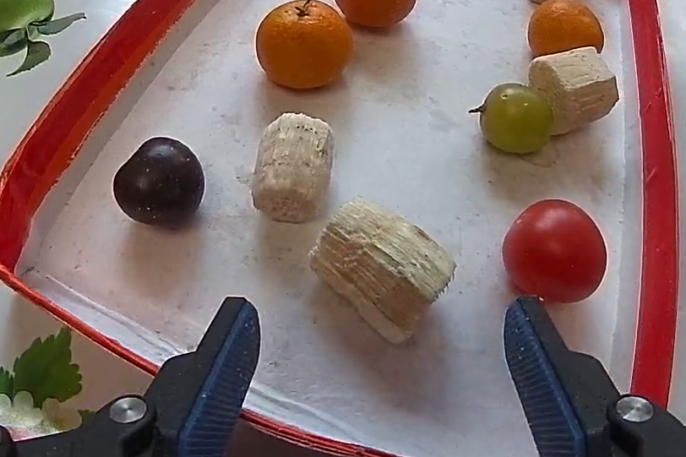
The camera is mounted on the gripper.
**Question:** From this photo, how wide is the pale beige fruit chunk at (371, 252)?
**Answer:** 3.5 cm

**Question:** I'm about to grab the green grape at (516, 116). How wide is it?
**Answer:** 2.8 cm

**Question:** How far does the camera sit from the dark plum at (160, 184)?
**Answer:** 14.3 cm

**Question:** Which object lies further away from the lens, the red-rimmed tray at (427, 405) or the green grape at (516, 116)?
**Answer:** The green grape

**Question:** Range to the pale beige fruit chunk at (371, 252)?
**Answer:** 13.6 cm

